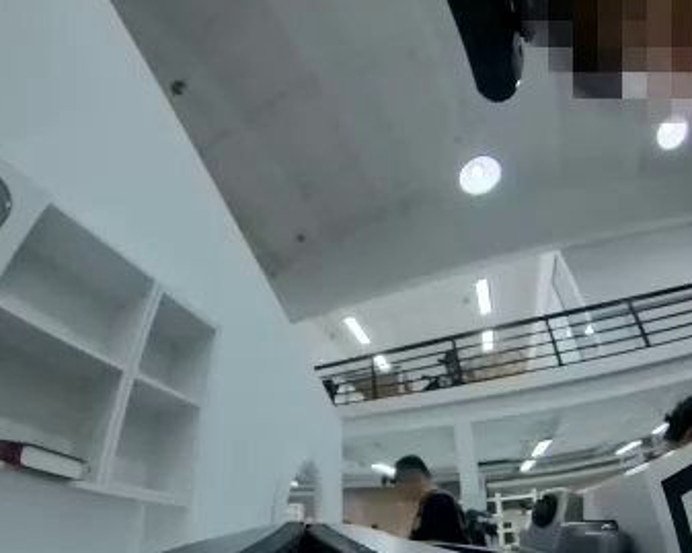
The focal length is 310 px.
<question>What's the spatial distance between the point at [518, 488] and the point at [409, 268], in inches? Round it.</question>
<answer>roughly 150 in</answer>
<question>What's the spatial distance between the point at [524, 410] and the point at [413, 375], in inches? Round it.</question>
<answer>roughly 64 in</answer>
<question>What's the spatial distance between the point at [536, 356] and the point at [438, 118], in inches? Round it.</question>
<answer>roughly 122 in</answer>
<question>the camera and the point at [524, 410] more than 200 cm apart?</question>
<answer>yep</answer>
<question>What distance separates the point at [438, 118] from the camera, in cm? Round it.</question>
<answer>roughly 390 cm</answer>
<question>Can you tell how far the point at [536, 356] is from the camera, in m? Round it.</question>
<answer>roughly 3.53 m</answer>
